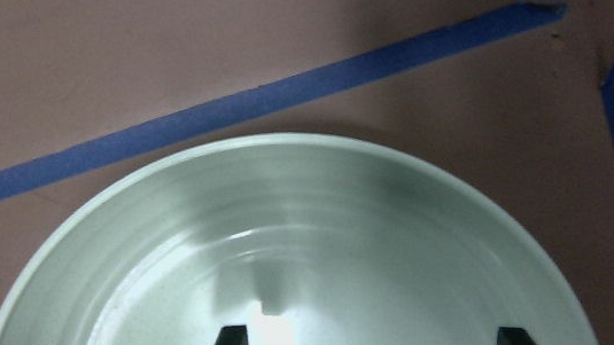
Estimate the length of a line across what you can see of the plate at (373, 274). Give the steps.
Actual span ≈ 17.0 cm
Edges: (10, 293), (572, 293)
Span in pixels = 572 − 10 = 562 px
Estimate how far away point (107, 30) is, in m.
0.18
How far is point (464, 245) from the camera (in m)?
0.17
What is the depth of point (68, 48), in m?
0.18
